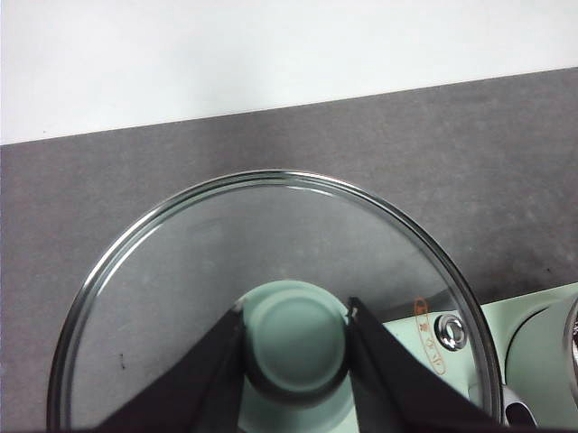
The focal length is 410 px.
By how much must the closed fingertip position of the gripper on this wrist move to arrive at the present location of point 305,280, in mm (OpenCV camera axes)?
(3, -1, 60)

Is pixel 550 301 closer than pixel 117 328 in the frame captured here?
No

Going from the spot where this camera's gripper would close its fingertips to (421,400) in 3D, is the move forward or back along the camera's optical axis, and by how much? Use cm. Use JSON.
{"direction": "back", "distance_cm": 5.1}

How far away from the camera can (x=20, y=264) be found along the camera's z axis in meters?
0.422

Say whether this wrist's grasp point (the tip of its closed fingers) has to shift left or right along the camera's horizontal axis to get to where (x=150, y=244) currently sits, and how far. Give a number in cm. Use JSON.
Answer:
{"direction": "left", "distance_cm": 5.8}

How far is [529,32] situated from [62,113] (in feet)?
1.920

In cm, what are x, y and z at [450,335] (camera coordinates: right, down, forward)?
(5.9, 4.5, 15.8)

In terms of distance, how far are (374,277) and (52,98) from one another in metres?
0.429

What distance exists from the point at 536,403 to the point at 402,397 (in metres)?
0.304

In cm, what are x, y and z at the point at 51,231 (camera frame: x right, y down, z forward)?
(-26.1, 1.6, 44.2)

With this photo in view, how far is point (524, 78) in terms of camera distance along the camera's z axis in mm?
602

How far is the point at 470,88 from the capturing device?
0.585 m

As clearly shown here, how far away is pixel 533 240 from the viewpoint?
476 mm

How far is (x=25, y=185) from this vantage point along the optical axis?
0.466 metres

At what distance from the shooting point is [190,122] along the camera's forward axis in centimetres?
52.6

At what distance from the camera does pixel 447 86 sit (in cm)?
58.5

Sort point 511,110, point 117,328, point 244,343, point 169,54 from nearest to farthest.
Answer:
point 244,343 → point 117,328 → point 169,54 → point 511,110

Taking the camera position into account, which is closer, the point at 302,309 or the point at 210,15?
the point at 302,309

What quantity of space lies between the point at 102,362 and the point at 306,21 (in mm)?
394

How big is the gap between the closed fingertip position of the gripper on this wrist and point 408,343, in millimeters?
62

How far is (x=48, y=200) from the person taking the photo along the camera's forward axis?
1.506 feet

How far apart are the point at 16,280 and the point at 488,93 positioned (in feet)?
2.052

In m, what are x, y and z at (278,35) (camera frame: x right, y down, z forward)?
(-0.019, -0.197, 0.445)

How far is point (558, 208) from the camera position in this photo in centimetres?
49.9

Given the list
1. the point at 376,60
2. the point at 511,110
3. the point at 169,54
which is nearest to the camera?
the point at 169,54

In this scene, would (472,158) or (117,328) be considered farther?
(472,158)

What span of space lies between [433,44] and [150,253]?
0.478m
